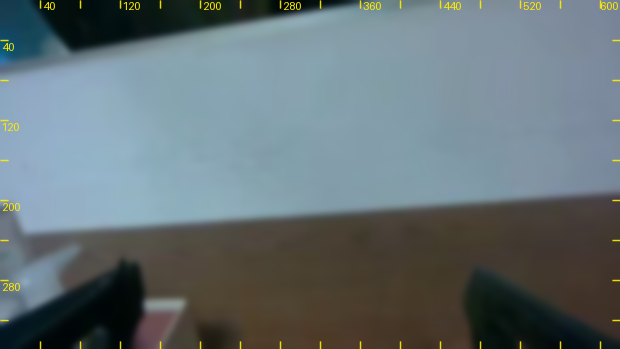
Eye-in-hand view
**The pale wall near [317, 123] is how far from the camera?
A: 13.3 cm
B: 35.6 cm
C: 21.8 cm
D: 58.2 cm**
D: 58.2 cm

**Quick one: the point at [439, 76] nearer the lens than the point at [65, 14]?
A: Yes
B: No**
A: Yes

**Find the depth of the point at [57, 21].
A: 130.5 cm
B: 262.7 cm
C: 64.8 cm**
C: 64.8 cm

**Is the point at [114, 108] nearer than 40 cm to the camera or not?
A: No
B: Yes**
A: No

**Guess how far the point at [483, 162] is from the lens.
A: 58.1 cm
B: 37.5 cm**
A: 58.1 cm

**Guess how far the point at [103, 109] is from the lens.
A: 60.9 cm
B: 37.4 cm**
A: 60.9 cm

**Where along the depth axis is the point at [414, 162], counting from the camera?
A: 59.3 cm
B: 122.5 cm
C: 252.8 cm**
A: 59.3 cm

